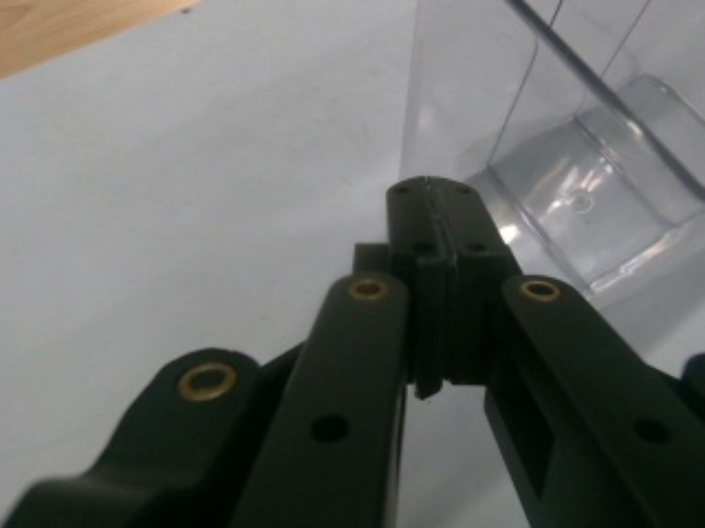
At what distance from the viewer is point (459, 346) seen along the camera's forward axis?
0.289 ft

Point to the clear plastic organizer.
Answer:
(635, 166)

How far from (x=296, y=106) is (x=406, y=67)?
45 millimetres

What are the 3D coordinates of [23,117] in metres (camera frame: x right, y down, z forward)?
(-0.113, -0.051, 0.175)

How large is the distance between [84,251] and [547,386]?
0.145 m

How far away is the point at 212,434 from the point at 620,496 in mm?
45

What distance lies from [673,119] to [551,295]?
0.156 meters

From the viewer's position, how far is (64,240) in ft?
0.516

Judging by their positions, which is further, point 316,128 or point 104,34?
point 104,34

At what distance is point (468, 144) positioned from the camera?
0.171 metres

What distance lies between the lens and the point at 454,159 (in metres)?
0.169

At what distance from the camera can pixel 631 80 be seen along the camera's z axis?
190 millimetres

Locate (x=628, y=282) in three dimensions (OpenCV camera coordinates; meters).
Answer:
(0.090, 0.006, 0.148)

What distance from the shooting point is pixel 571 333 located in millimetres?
69

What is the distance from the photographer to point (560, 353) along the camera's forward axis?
0.065 meters

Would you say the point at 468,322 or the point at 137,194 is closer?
the point at 468,322

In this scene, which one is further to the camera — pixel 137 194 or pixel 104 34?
pixel 104 34

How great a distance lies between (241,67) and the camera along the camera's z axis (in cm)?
18.3
